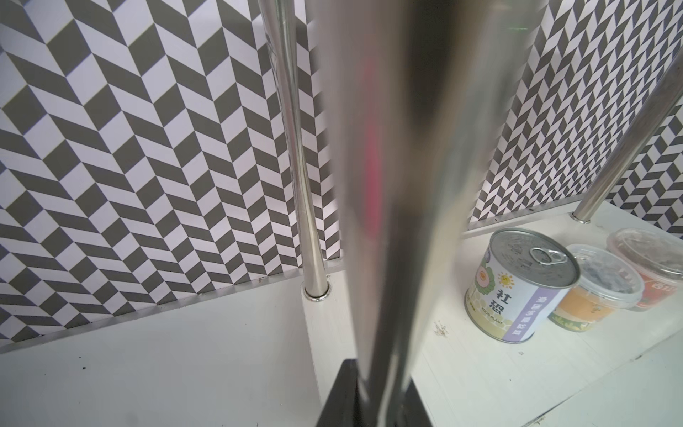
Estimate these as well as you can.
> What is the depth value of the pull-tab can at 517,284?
Depth: 0.203 meters.
